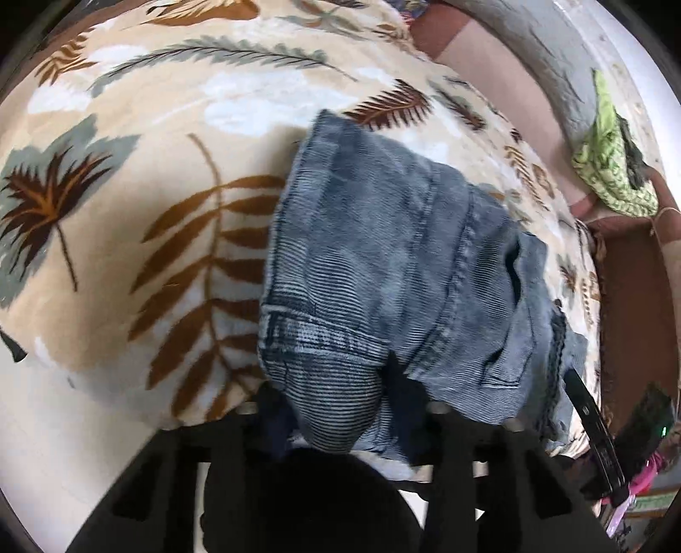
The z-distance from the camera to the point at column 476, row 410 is 6.3 inches.
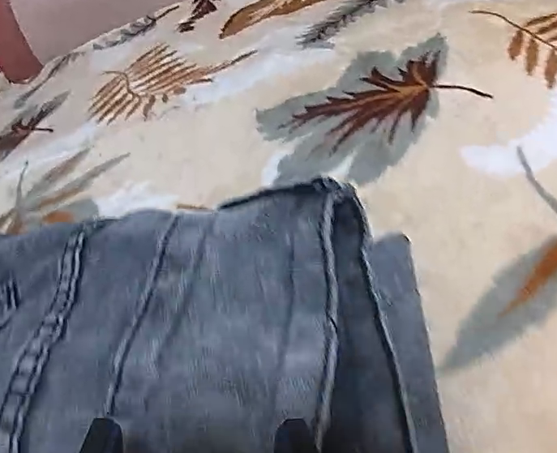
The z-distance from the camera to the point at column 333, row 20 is 17.0 inches.
